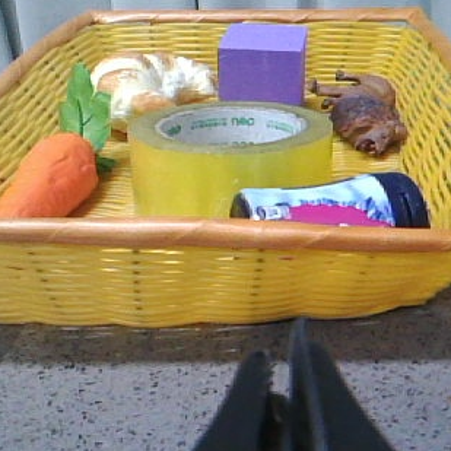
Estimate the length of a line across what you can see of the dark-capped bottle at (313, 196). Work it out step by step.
True span ≈ 8.0 cm
Edge pixels: (237, 194), (424, 201)
Span in the image = √((424 - 237)² + (201 - 194)²) = 187 px
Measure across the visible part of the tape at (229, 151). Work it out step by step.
True span ≈ 10.3 cm
Edge pixels: (130, 166), (331, 150)
Span in the image = √((331 - 130)² + (166 - 150)²) = 202 px
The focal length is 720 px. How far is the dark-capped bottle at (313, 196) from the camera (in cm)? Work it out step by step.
Depth = focal length · true span / span in the image = 720 · 8.0 / 187 = 30.8 cm
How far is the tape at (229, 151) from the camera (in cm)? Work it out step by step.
Depth = focal length · true span / span in the image = 720 · 10.3 / 202 = 36.7 cm
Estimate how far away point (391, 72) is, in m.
0.572
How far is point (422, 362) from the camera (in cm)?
28.2
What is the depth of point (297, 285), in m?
0.275
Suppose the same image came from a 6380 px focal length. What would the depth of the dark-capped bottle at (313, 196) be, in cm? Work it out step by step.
Depth = focal length · true span / span in the image = 6380 · 8.0 / 187 = 272.9 cm
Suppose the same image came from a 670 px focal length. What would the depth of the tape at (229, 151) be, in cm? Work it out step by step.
Depth = focal length · true span / span in the image = 670 · 10.3 / 202 = 34.2 cm
